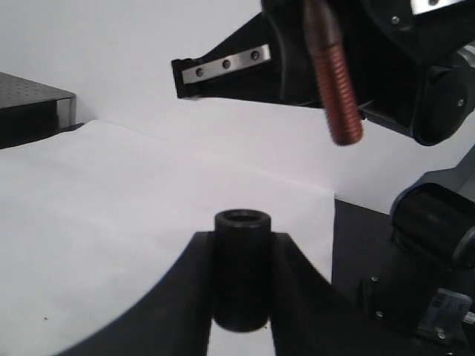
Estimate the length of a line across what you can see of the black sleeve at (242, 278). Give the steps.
Actual size ≈ 3.5 cm
Edges: (242, 209), (242, 332)
Apparent size = 332 − 209 = 123 px
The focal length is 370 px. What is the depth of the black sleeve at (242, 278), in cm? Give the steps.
Depth = focal length × actual size ÷ apparent size = 370 × 3.5 ÷ 123 = 10.5 cm
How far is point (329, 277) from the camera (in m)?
0.50
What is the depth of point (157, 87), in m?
0.76
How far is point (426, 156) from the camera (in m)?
0.67
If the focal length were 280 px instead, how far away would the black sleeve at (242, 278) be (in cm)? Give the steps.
Depth = focal length × actual size ÷ apparent size = 280 × 3.5 ÷ 123 = 8.0 cm
